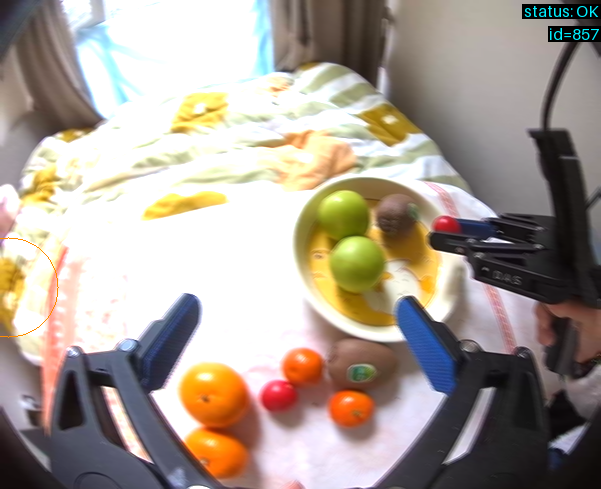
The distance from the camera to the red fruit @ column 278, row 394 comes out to 0.154 m.
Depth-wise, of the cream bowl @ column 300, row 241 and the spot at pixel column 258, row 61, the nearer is the cream bowl @ column 300, row 241.
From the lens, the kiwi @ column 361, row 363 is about 0.157 m away.
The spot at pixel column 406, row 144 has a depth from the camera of 0.629 m.
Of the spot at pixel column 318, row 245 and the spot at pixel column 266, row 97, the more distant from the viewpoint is the spot at pixel column 266, row 97.
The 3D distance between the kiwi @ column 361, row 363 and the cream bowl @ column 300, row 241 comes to 0.135 m.
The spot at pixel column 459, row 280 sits 0.199 m from the camera.
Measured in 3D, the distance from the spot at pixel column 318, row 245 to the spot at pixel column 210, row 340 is 0.155 m.
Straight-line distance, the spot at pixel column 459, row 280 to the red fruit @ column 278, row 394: 0.209 m.
